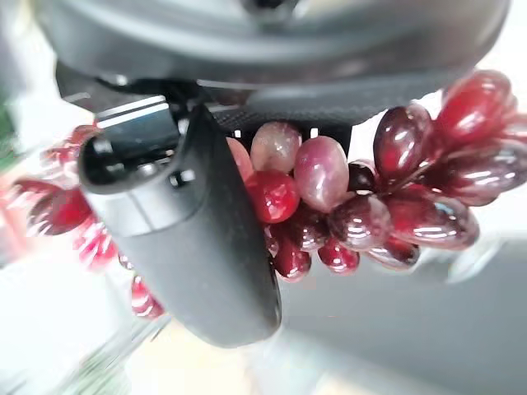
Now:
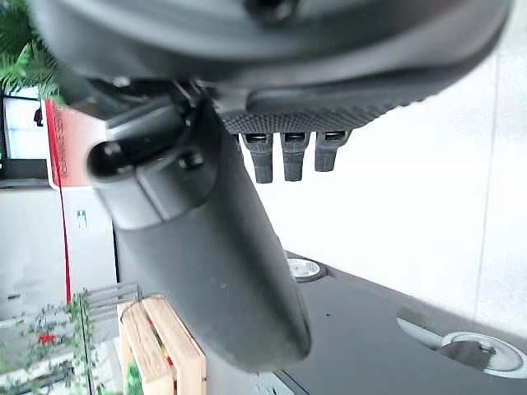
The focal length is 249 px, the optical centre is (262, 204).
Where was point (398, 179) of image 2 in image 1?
hidden
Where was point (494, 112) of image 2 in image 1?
hidden
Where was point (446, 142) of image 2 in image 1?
hidden
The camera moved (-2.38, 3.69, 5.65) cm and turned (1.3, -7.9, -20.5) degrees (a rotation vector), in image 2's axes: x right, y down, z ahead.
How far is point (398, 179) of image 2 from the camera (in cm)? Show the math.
Match in image 1: hidden, so can't triangulate
Depth ≈ 61.4 cm
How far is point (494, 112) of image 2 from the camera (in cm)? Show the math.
Match in image 1: hidden, so can't triangulate
Depth ≈ 46.5 cm
